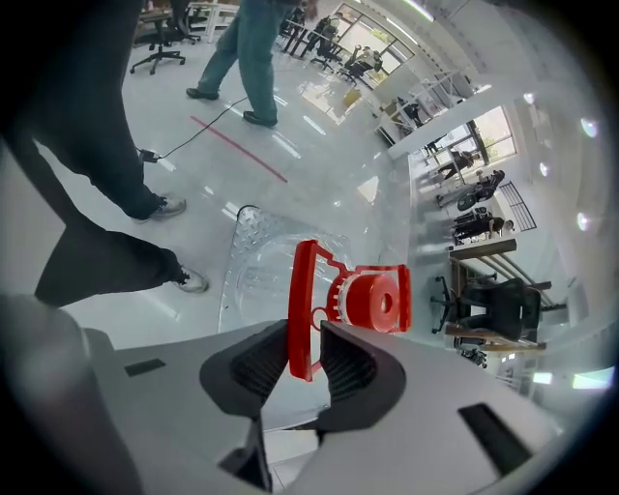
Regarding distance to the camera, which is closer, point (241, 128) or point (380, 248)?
point (241, 128)

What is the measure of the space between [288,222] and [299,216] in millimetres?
265

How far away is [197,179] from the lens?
2.136ft

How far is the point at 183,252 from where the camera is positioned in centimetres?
57.9

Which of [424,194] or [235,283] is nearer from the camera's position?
[235,283]

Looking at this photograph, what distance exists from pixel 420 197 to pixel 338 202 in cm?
136.1

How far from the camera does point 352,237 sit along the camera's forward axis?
1.12 m

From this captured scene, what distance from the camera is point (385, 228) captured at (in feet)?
4.52

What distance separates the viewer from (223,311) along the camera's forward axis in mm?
471

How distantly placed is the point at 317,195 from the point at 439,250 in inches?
74.99

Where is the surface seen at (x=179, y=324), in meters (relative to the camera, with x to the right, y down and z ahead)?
(-0.585, 0.348, 0.495)

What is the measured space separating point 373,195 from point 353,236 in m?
0.64

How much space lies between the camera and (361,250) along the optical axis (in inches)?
44.86

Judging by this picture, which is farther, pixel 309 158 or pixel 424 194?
pixel 424 194

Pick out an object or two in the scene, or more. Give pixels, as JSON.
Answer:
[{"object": "red cap", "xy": [377, 303]}, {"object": "red handle", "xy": [302, 279]}]

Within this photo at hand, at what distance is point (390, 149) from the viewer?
2031 millimetres

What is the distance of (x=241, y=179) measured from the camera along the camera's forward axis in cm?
77.3

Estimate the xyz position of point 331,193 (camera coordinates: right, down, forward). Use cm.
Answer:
(18.6, -42.6, 109.7)
